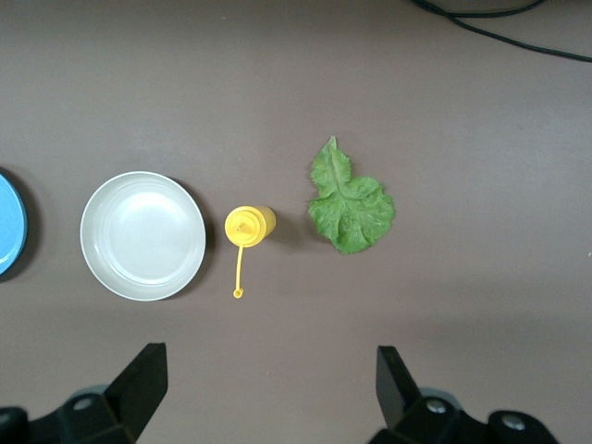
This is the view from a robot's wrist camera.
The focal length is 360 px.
Sliding the leaf away from the yellow bottle at <250, 224>? Push it right or left, as the camera sees it?
Right
Which side of the leaf needs a block so the yellow bottle at <250, 224> can't slide sideways into it, right or left, from the camera's view?
Left
